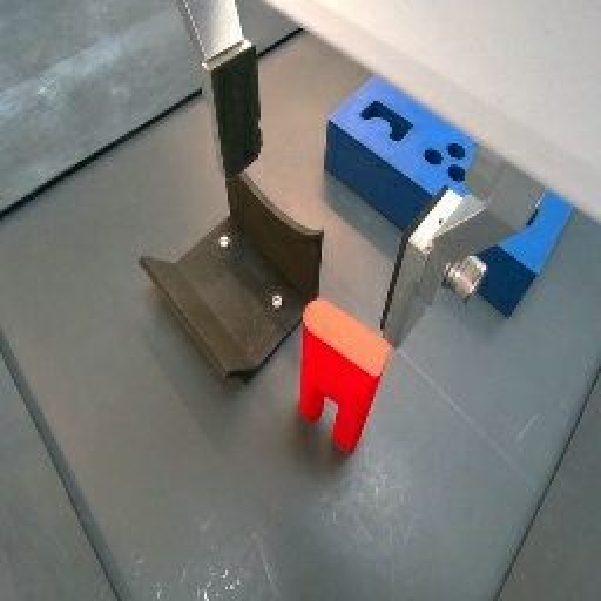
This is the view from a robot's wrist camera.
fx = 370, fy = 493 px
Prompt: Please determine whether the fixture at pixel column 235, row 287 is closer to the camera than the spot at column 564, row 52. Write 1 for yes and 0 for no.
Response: 0

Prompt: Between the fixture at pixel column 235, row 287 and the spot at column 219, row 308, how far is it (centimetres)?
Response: 2.2cm.

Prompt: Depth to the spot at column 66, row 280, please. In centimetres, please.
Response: 35.3cm.

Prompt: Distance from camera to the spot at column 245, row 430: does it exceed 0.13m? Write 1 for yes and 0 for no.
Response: 1

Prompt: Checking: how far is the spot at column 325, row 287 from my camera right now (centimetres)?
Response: 35.3cm.

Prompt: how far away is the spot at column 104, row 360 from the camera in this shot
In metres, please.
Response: 0.316m.

